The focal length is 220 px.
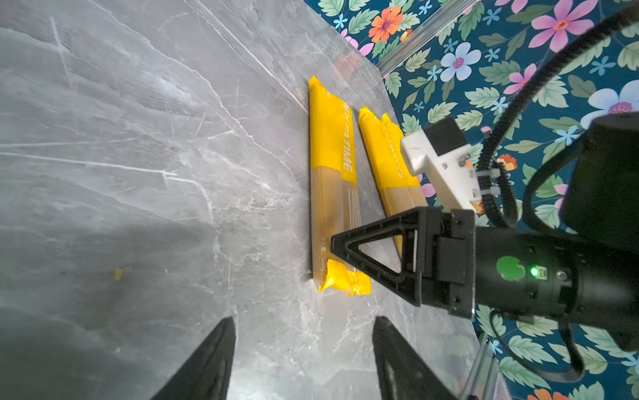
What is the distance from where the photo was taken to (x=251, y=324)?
0.555ft

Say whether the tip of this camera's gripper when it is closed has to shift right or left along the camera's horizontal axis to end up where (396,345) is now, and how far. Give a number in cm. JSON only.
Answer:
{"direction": "right", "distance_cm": 3.0}

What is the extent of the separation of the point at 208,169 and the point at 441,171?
192 millimetres

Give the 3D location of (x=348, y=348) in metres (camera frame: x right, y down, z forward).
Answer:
(0.043, 0.139, 0.227)

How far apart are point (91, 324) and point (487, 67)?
77.3cm

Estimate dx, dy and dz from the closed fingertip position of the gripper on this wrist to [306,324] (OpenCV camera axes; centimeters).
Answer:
(0.0, 5.2, 10.8)

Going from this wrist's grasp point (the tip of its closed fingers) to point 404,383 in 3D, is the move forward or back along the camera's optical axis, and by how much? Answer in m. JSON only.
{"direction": "back", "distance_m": 0.028}

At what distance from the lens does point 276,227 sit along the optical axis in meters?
0.215

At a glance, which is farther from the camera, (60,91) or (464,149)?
(464,149)

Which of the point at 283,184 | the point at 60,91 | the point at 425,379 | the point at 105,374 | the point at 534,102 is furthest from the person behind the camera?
the point at 534,102

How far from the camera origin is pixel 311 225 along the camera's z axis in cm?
24.8

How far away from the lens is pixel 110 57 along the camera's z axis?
0.164 meters

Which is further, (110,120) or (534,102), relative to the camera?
(534,102)

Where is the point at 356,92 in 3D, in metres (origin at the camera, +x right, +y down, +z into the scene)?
(0.107, -0.221, 0.481)

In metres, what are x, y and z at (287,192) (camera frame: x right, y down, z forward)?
(-0.021, -0.010, 0.240)

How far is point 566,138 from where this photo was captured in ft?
1.457

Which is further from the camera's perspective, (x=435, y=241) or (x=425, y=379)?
(x=435, y=241)

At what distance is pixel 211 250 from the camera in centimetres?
16.8

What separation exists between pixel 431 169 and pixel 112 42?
0.884ft

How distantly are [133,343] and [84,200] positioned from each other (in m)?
0.081

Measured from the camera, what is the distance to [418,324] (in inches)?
13.25

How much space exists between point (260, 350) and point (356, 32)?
26.86 inches

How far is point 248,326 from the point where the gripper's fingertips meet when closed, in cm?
9.2

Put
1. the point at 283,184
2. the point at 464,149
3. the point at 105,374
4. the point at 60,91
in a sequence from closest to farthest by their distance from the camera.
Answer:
1. the point at 105,374
2. the point at 60,91
3. the point at 464,149
4. the point at 283,184

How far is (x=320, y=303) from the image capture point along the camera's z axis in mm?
221

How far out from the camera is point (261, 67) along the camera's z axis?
281 millimetres

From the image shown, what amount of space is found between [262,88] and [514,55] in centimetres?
59.3
